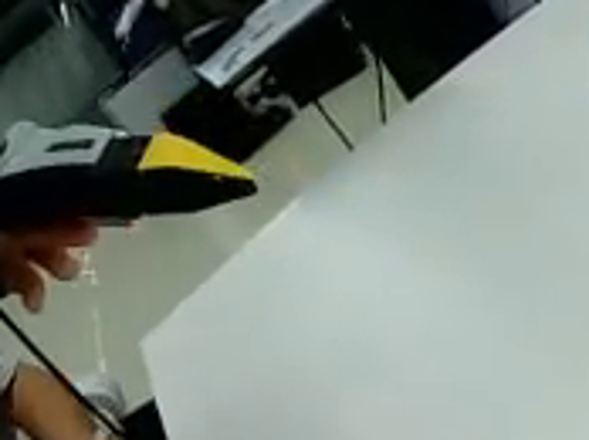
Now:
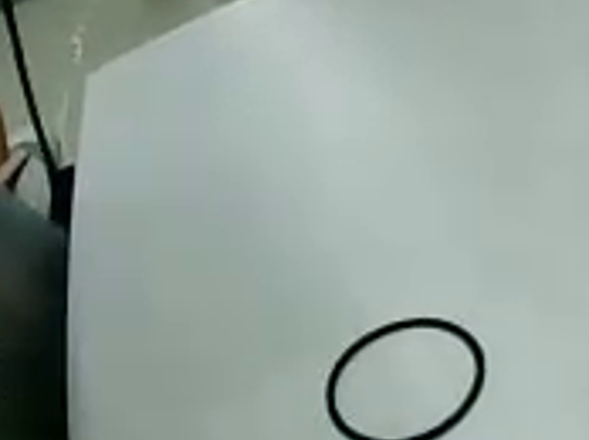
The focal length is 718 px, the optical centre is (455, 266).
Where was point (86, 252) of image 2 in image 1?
out of view
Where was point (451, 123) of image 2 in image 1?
[521, 332]
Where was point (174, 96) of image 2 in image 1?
[235, 354]
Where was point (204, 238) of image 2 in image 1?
out of view
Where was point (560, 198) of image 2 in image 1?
out of view
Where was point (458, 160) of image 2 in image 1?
[543, 373]
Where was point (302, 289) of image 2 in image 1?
out of view
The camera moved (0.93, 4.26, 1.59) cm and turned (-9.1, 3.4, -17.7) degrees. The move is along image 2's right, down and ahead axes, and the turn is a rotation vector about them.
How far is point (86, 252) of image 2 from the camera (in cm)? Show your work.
Match in image 1: out of view, so can't triangulate
Depth: about 28.7 cm
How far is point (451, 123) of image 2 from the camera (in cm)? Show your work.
Match in image 1: (521, 332)
Lens distortion: small
Without the rotation = (521, 332) rotated by (9.1, -3.4, 17.7) degrees = (473, 230)
Parallax in y = 230 - 123 = 107 px
Pixels from centre = 230 - 266 = -36 px
Depth = (focal length * move down - pixels from centre * move ahead) / parallax = (718 * 4.26 - (-36) * 1.59) / 107 = (3058.68 - (-57.24)) / 107 = 3115.92 / 107 = 29.1 cm
